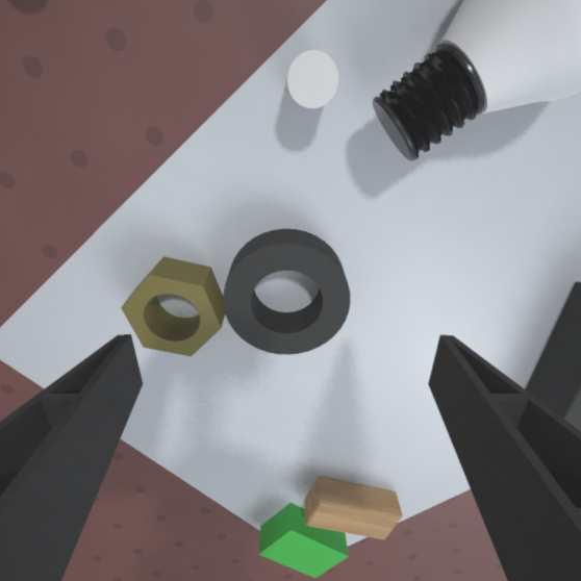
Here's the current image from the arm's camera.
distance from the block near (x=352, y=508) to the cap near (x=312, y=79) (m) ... 0.237
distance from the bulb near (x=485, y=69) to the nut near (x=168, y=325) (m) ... 0.159
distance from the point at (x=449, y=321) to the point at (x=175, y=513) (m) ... 0.229
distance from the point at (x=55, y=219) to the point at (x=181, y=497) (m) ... 0.199
